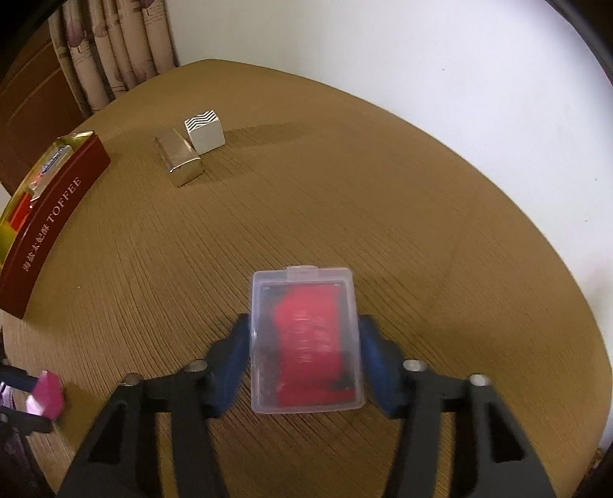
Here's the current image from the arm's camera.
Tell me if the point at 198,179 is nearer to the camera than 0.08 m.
Nope

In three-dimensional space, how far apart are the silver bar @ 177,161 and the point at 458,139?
0.30 m

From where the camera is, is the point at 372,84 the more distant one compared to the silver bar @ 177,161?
Yep

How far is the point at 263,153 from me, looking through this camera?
0.19 m

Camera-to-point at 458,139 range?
0.21 m

